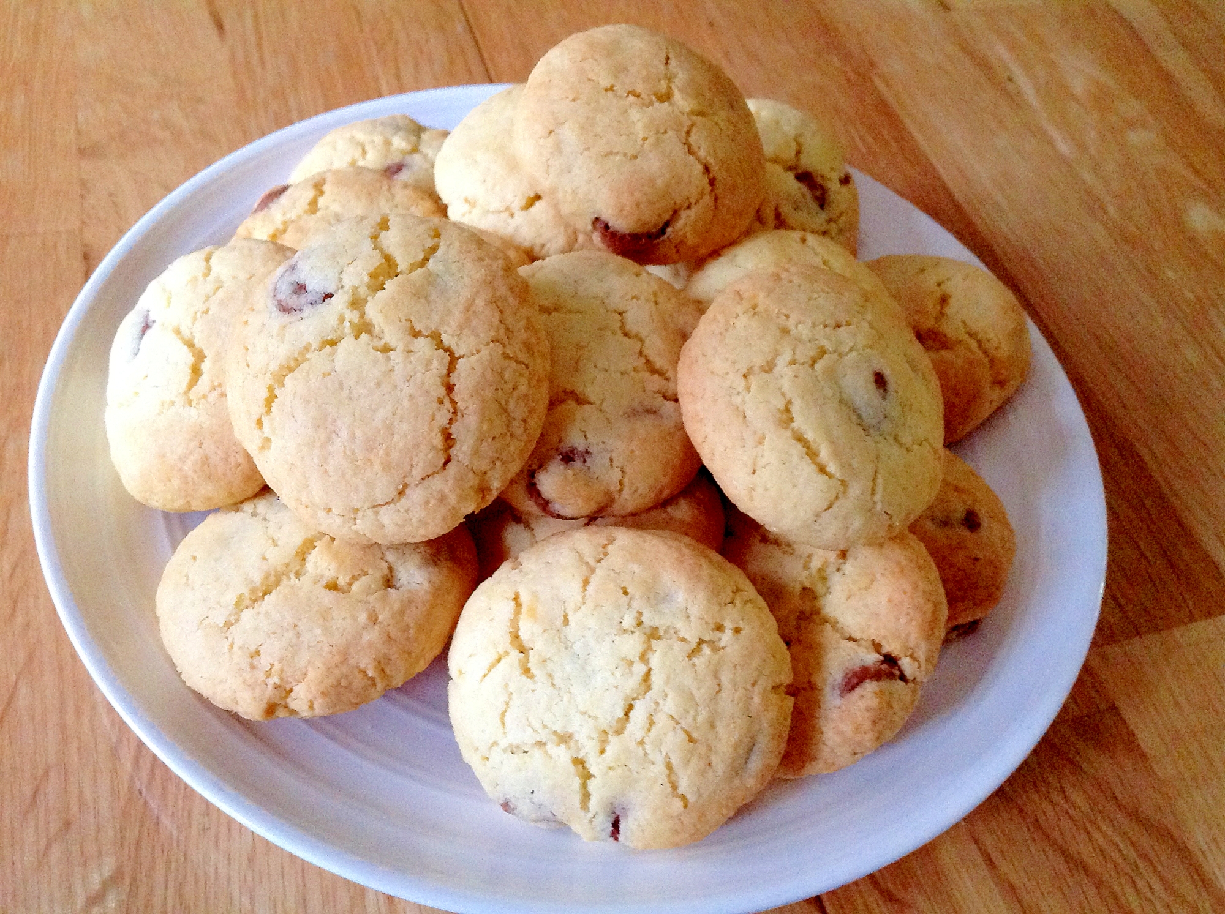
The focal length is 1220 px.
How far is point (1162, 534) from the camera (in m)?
0.31
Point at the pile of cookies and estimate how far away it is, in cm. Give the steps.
Position in the image: (576, 445)
Opposite edges: (113, 386), (995, 496)
Apparent size = √((995 - 113)² + (496 - 386)²) = 889 px
Actual size ≈ 17.3 cm
Depth = focal length · actual size / apparent size = 1220 · 17.3 / 889 = 23.7 cm
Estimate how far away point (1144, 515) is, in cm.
31.0
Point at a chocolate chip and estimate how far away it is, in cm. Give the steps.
Position in the image: (628, 239)
Opposite edges: (595, 234), (656, 243)
Apparent size = √((656 - 595)² + (243 - 234)²) = 62 px
Actual size ≈ 1.3 cm
Depth = focal length · actual size / apparent size = 1220 · 1.3 / 62 = 25.6 cm
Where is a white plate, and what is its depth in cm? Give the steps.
Position in the image: (404, 740)
Opposite edges: (44, 556), (1051, 718)
Apparent size = √((1051 - 44)² + (718 - 556)²) = 1020 px
Actual size ≈ 20.3 cm
Depth = focal length · actual size / apparent size = 1220 · 20.3 / 1020 = 24.3 cm
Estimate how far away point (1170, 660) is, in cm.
28.5
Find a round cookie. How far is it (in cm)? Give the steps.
Position in the image: (618, 686)
Opposite edges: (452, 644), (787, 725)
Apparent size = √((787 - 452)² + (725 - 644)²) = 345 px
Actual size ≈ 6.3 cm
Depth = focal length · actual size / apparent size = 1220 · 6.3 / 345 = 22.3 cm
